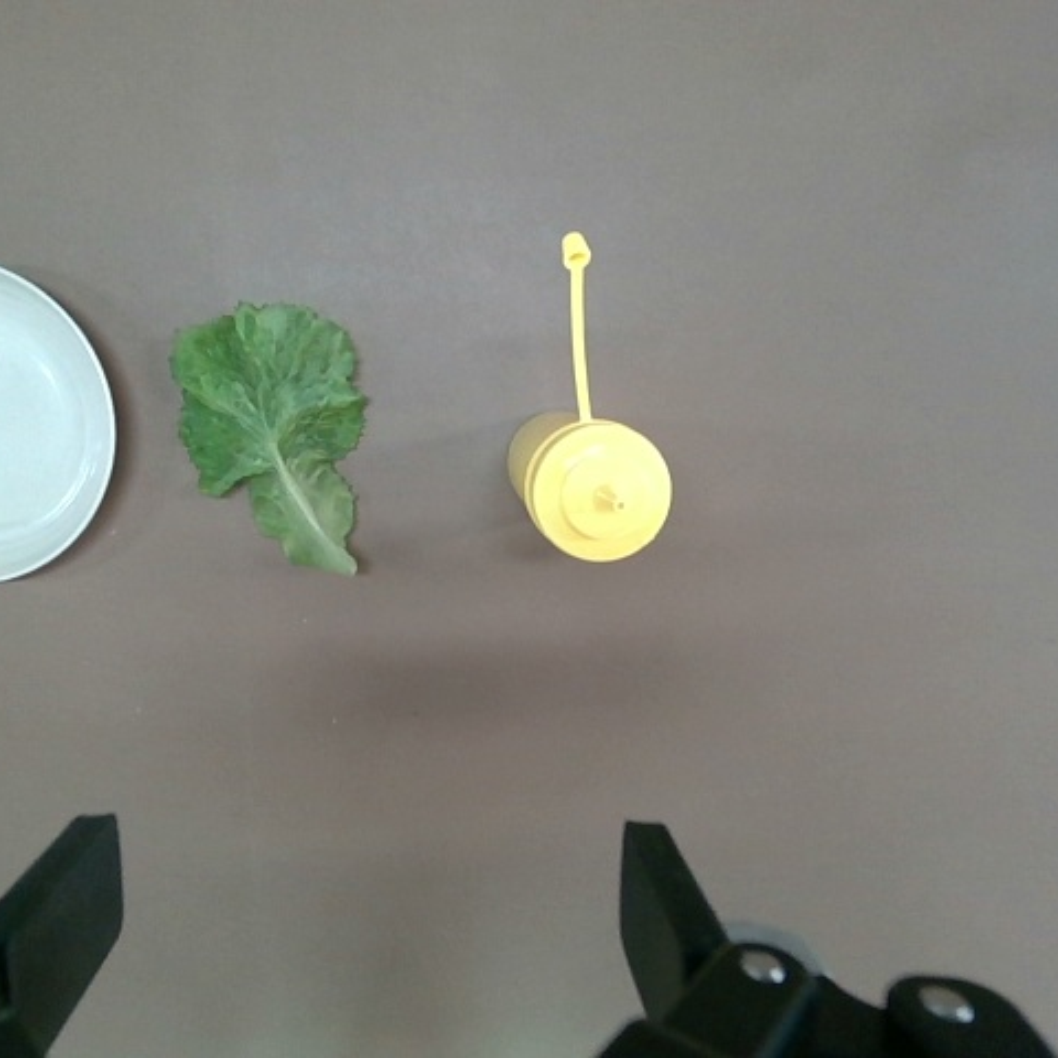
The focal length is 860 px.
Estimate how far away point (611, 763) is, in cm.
57.3
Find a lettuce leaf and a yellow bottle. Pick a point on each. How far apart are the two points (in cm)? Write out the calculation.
Lettuce leaf: pixel (276, 406), depth ≈ 52.0 cm
Yellow bottle: pixel (589, 479), depth ≈ 36.6 cm
Offset in the image plane ≈ 17.1 cm
Depth offset = 52.0 − 36.6 = 15.4 cm
Straight-line distance = √(offset in the image plane² + depth offset²) = √(17.1² + 15.4²) = 23.0 cm
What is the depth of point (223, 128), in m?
0.51
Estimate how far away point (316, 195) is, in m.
0.51
